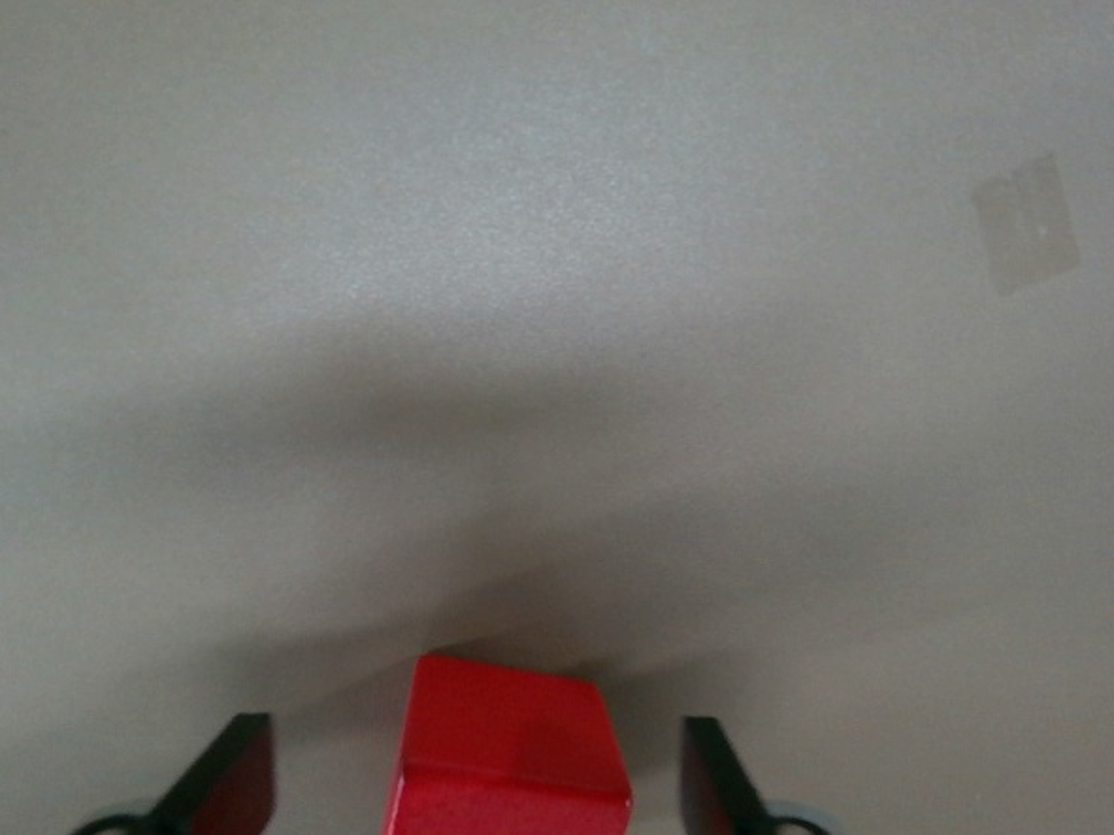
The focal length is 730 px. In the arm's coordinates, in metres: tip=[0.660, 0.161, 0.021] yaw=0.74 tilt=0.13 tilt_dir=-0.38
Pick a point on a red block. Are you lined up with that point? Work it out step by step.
Red block: pixel (506, 785)
Going straight down, the gripper lands at: (478, 736)
Offset right in the picture ≈ 0.006 m
Offset up in the picture ≈ 0.000 m
Picture right, in the arm's axes = (cos(yaw), sin(yaw)) = (cos(0.74), sin(0.74)) = (0.738, 0.674)
Picture up, in the arm's axes = (-sin(yaw), cos(yaw)) = (-0.674, 0.738)
Move = offset right × picture right + offset up × picture up = 0.006 × (0.738, 0.674) + 0.000 × (-0.674, 0.738) = (0.004, 0.004) m
Target = tip + move = (0.660, 0.161) + (0.004, 0.004) = (0.664, 0.165) m
Length of the move = √(0.004² + 0.004²) = 0.006 m
Lined up (within 0.02 m)? 0.006 < 0.02, so yes
